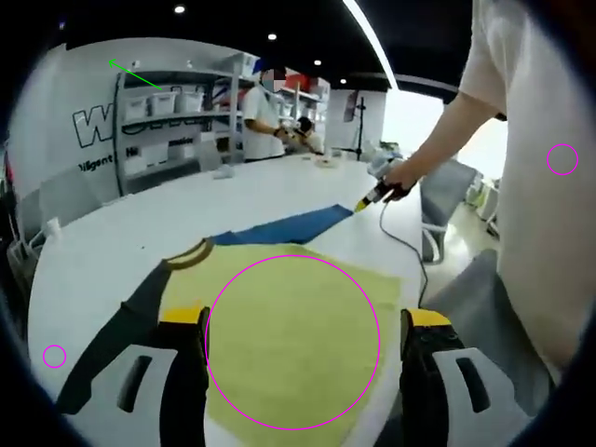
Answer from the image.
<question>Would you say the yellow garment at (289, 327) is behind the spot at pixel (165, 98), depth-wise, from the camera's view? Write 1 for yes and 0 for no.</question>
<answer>0</answer>
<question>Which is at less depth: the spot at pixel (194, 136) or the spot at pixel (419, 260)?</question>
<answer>spot at pixel (419, 260)</answer>
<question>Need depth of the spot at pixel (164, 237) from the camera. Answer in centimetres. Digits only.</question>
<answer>43</answer>
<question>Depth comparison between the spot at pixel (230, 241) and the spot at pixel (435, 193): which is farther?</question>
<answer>spot at pixel (435, 193)</answer>
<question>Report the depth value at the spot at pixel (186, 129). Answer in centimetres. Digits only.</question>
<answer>225</answer>
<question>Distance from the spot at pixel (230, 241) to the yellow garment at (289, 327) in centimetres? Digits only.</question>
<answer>26</answer>
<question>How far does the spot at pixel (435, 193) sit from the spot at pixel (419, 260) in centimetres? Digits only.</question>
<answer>79</answer>
